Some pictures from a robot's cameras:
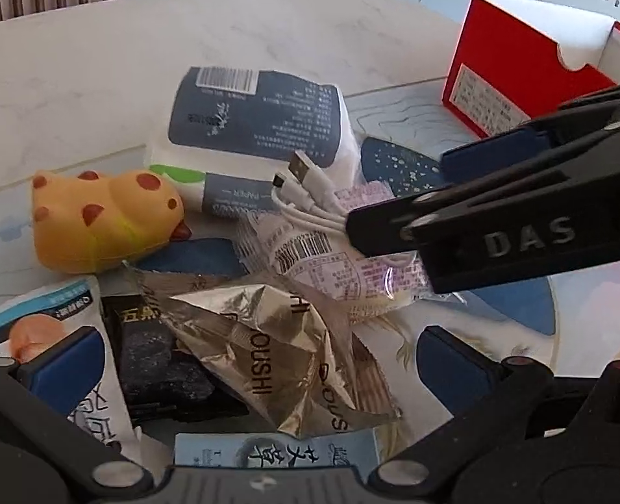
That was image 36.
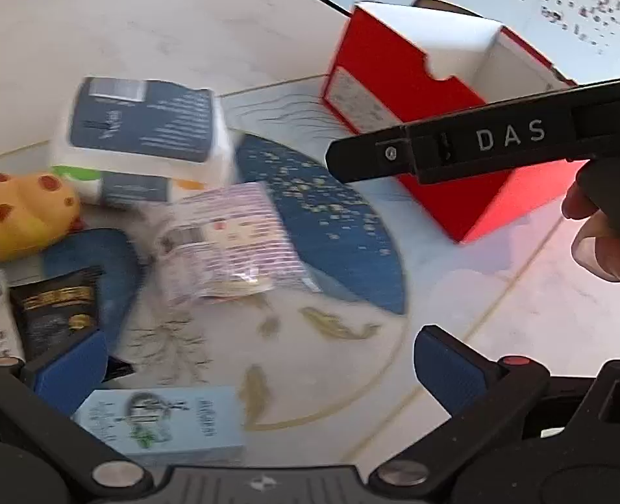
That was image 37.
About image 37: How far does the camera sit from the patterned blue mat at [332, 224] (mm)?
355 millimetres.
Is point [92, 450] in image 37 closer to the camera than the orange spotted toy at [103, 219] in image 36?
Yes.
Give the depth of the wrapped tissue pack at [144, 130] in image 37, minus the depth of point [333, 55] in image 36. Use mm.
-172 millimetres.
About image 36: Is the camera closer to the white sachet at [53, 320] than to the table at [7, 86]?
Yes.
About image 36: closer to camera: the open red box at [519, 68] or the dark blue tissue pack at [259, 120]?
The dark blue tissue pack.
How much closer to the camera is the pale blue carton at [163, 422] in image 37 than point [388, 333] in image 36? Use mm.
48 millimetres.
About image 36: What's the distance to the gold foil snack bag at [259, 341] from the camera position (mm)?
140 millimetres.
